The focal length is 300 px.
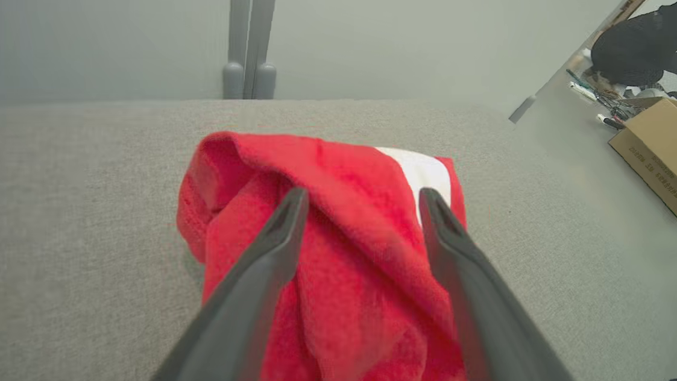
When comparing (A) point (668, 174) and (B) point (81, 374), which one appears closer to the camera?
(B) point (81, 374)

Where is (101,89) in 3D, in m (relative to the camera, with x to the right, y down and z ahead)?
(-0.419, -0.179, 0.522)

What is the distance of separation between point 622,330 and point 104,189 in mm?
548

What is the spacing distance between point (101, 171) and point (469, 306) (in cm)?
28.1

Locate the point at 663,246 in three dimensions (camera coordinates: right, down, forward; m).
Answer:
(1.599, 0.279, 1.310)

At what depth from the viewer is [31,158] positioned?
0.229 meters

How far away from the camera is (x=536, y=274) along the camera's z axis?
316 millimetres

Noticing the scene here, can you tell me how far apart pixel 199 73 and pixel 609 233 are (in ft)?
2.503

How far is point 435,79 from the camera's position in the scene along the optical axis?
0.819 m

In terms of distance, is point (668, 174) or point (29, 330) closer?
point (29, 330)

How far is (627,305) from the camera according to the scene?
1.151 feet

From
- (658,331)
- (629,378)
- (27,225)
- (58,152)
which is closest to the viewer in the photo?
(27,225)

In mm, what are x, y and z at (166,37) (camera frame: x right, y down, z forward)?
(-291, -260, 498)

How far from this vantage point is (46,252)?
0.190 meters

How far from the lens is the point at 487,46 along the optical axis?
0.770 m

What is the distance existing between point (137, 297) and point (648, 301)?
59.4 cm

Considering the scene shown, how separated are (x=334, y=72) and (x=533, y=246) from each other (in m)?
0.552

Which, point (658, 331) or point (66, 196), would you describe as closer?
point (66, 196)

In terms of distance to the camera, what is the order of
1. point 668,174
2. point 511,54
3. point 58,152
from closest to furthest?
point 58,152 → point 511,54 → point 668,174

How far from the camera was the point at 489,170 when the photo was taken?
40.8 cm

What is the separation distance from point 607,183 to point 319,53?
1.782 metres

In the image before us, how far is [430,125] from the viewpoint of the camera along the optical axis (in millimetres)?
439

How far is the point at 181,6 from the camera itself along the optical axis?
0.467 metres
